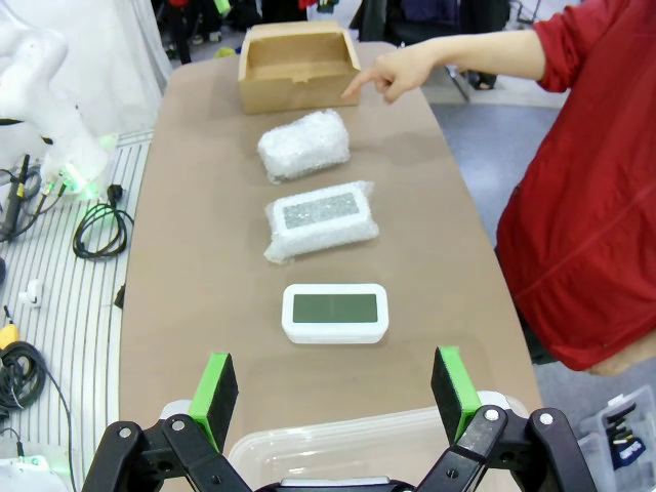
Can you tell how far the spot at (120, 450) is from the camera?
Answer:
around 78 millimeters
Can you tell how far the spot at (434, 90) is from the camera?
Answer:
around 2228 millimeters
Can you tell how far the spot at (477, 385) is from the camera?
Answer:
around 463 millimeters
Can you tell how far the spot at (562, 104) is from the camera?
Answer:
around 2244 millimeters
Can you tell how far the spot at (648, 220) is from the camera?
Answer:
around 353 millimeters
